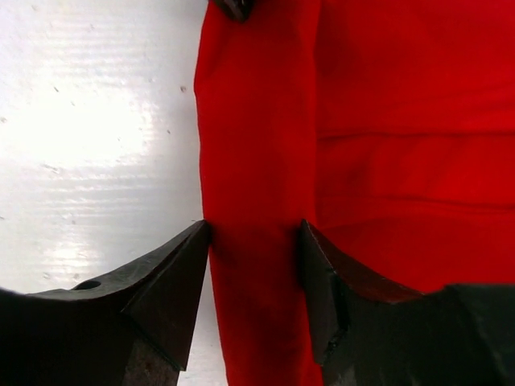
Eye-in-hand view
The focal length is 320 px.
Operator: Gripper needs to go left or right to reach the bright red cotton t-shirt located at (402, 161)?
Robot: For the bright red cotton t-shirt located at (402, 161), it's right.
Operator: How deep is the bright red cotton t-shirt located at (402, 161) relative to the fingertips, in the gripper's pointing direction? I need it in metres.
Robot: 0.037 m ahead.
